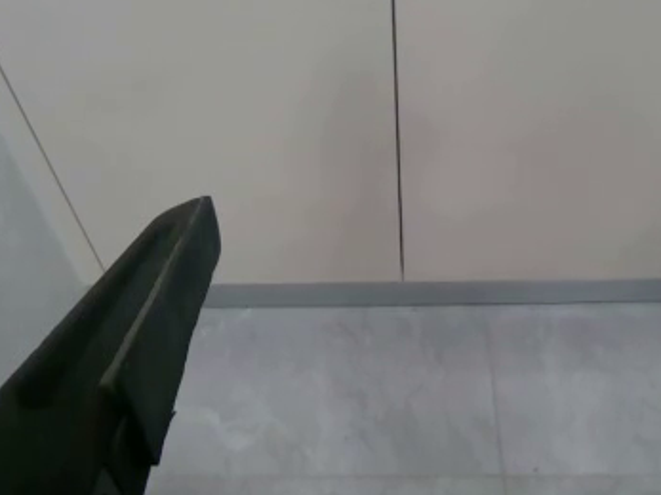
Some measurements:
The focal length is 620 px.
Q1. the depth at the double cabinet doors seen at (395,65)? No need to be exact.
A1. about 63 cm

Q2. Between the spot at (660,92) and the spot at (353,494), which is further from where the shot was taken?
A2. the spot at (353,494)

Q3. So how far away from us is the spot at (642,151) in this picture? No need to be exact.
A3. about 68 cm

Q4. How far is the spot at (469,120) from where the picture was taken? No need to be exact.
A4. about 67 cm

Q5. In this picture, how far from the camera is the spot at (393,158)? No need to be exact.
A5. about 72 cm

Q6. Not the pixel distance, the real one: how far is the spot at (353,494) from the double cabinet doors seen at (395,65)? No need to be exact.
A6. about 53 cm

